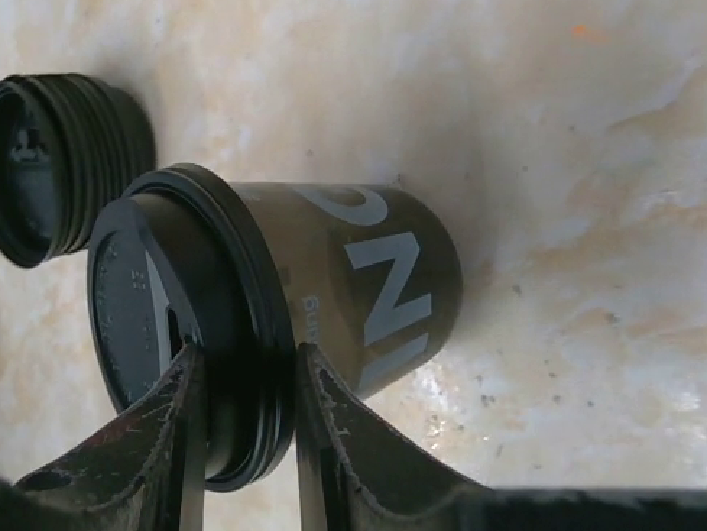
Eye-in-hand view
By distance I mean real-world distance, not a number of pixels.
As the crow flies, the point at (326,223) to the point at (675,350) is 10.6 cm.
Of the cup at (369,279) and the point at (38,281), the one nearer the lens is the cup at (369,279).
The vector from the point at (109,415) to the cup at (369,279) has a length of 27.9 cm.
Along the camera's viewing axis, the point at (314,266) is 15.6 cm out.
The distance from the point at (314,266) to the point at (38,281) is 33.2 cm.
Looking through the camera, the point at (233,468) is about 14.8 cm away.
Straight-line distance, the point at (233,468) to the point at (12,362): 39.2 cm.
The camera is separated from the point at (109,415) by 38.1 cm.
